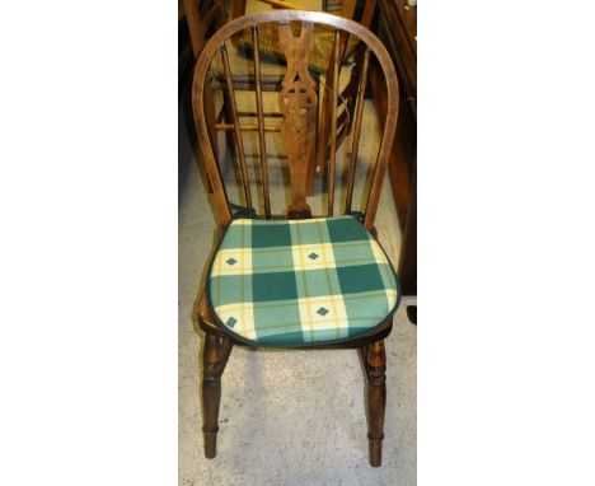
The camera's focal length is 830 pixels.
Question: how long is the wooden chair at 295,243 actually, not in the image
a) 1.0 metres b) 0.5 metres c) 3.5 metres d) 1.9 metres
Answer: a

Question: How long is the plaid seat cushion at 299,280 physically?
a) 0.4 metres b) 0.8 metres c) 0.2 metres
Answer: a

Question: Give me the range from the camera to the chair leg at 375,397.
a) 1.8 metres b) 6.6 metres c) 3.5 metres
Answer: a

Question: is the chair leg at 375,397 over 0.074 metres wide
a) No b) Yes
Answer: a

